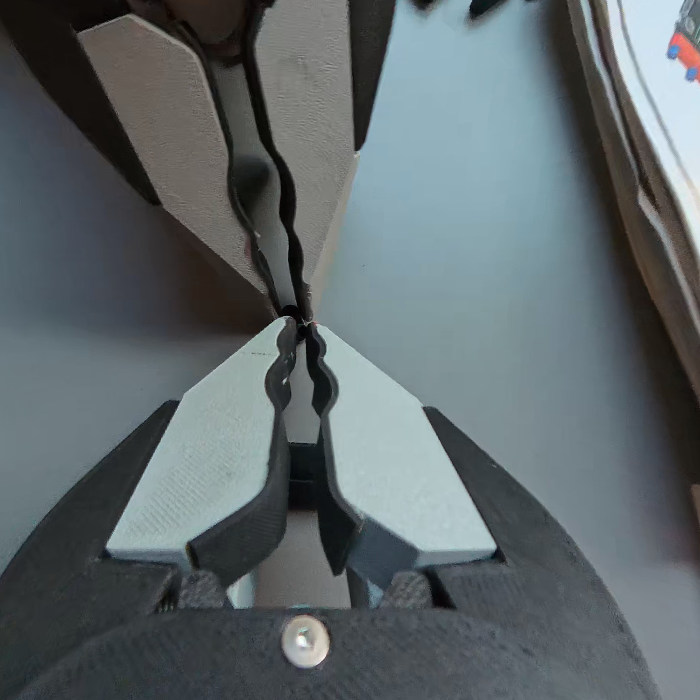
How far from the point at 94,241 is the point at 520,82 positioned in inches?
7.52

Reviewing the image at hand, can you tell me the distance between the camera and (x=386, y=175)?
17.4 cm

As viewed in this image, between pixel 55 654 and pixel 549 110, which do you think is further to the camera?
pixel 549 110

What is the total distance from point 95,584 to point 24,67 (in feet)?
0.723

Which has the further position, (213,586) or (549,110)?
(549,110)

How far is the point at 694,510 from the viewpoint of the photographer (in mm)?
173

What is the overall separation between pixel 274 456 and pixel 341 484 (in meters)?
0.015

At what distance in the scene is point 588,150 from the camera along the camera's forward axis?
0.181 meters

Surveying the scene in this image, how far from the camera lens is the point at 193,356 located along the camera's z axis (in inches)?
6.34

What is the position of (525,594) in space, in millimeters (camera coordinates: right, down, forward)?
(25, 36, 61)

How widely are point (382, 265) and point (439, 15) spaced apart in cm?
10.8

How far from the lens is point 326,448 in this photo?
0.272 ft

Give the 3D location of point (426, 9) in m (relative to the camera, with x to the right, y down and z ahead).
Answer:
(0.030, -0.143, 0.180)

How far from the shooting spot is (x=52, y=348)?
156 mm

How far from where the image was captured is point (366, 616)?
0.169 feet

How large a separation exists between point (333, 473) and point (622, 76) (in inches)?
7.03

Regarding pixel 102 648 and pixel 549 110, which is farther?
pixel 549 110

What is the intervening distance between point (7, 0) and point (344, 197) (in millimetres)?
91

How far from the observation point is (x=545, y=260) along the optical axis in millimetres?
176

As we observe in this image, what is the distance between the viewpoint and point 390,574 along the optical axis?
0.221ft

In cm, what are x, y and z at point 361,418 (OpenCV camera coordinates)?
(0.2, 1.6, 9.2)
